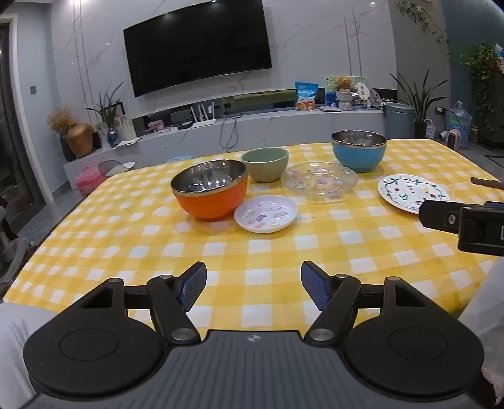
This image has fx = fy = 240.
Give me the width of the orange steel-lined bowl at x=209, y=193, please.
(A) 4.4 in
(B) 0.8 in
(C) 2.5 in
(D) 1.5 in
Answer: A
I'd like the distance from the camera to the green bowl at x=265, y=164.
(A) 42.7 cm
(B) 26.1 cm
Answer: A
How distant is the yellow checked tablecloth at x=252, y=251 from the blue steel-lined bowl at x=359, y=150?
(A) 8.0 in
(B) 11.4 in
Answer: B
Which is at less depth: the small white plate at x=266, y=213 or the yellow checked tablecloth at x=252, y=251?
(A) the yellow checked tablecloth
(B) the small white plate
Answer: A
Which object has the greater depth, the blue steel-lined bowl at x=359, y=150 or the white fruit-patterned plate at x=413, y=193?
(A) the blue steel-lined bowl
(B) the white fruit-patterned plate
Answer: A
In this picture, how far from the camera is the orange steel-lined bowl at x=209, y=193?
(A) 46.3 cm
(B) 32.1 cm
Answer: B
